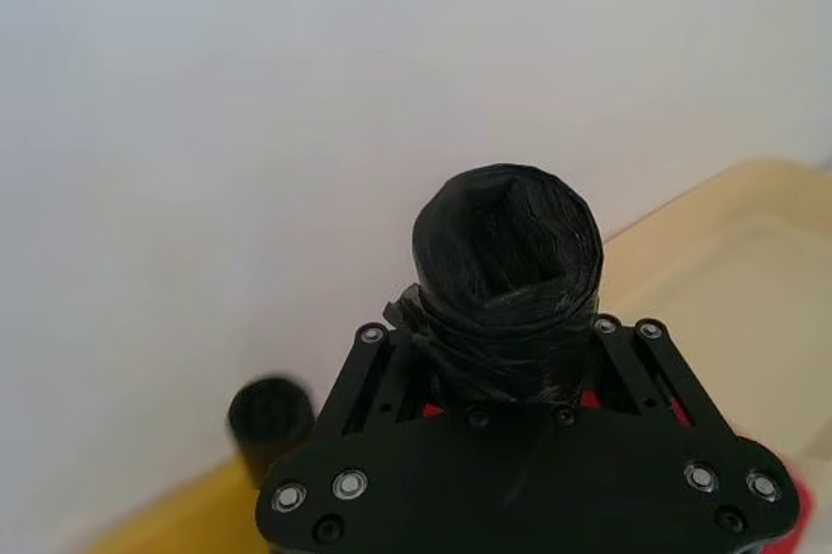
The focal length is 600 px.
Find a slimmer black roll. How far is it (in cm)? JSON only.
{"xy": [499, 312], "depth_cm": 13.3}
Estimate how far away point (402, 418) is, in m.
0.138
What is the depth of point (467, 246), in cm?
14.3
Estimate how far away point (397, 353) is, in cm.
14.8
